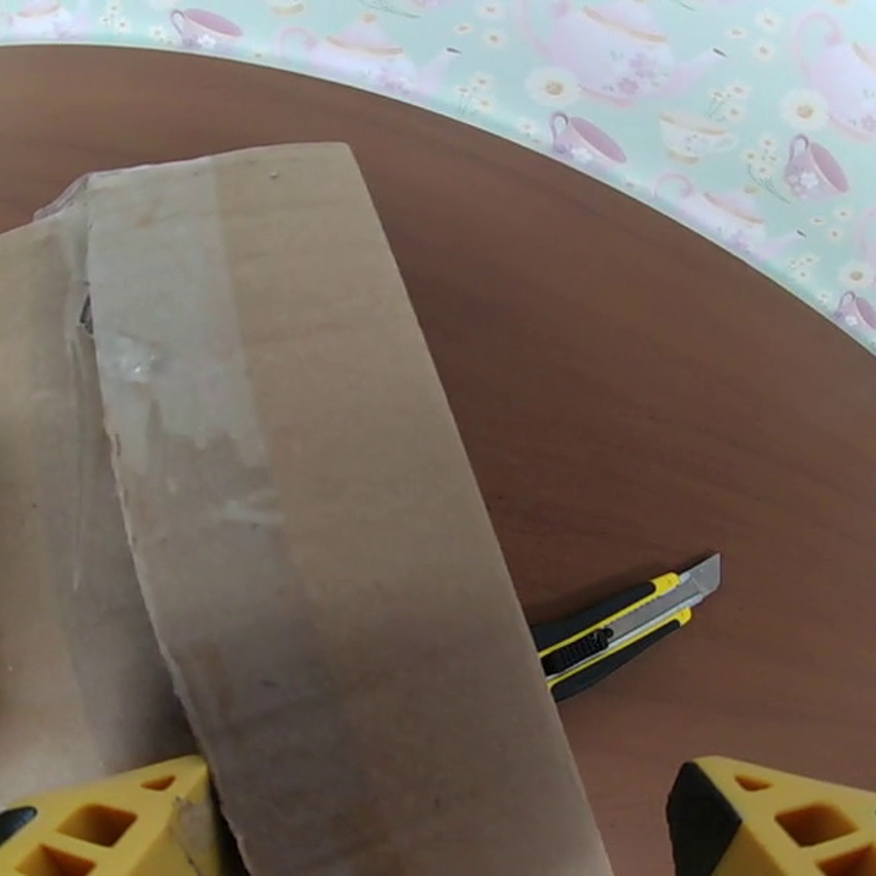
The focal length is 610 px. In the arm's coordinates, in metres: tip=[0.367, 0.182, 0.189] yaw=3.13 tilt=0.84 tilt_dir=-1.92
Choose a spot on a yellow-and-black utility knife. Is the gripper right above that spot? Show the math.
Yellow-and-black utility knife: pixel (621, 628)
Where the gripper would land: (468, 779)
Gap right in the picture ≈ 0.142 m
Gap up in the picture ≈ 0.037 m
Picture right, in the arm's axes = (cos(yaw), sin(yaw)) = (cos(3.13), sin(3.13)) = (-1.000, 0.012)
Picture up, in the arm's axes = (-sin(yaw), cos(yaw)) = (-0.012, -1.000)
Move = gap right · picture right + gap up · picture up = 0.142 · (-1.000, 0.012) + 0.037 · (-0.012, -1.000) = (-0.142, -0.035) m
Target = tip + move = (0.367, 0.182) + (-0.142, -0.035) = (0.225, 0.147) m
Length of the move = √((-0.142)² + (-0.035)²) = 0.146 m
Lined up (within 0.02 m)? 0.146 ≥ 0.02, so no
